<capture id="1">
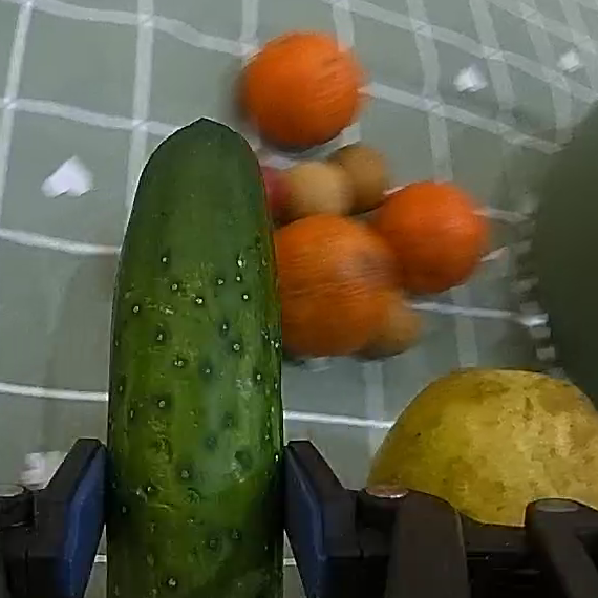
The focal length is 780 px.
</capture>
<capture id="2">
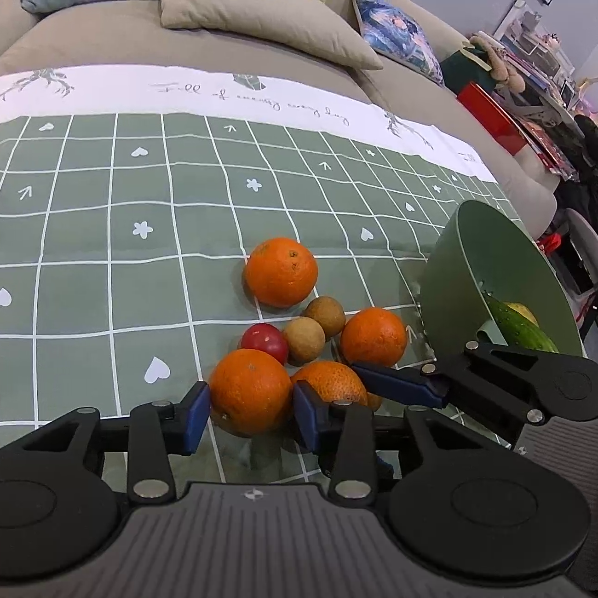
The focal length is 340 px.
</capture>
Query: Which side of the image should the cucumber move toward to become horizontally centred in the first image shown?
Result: Right
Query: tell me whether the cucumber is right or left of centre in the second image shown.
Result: Right
